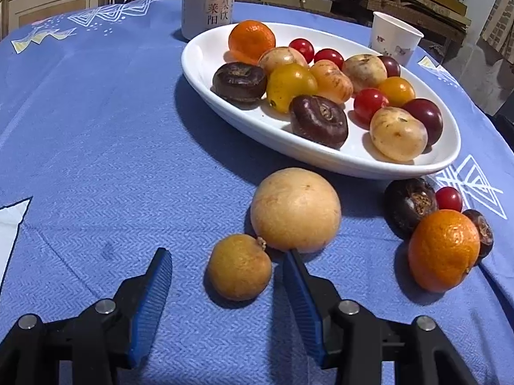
The gripper is over the small orange-brown fruit seen at (239, 267) and must go to the red cherry tomato seen at (448, 199). Which way across the image should it move, left or right? Return JSON.

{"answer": "right"}

Seen from the camera, does reaching the red cherry tomato seen at (448, 199) from its right put the hand between the large pale round fruit seen at (296, 216) and the red cherry tomato seen at (448, 199)? Return JSON.

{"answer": "no"}

If the photo is flipped horizontally, on which side of the large pale round fruit seen at (296, 216) would the orange tangerine seen at (444, 249) appear: left or right? Return JSON.

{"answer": "left"}

Someone facing the camera is told to glance toward the orange tangerine seen at (444, 249). With 12 o'clock straight ahead, should they glance nearer 9 o'clock or 3 o'clock? Return JSON.

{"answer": "9 o'clock"}

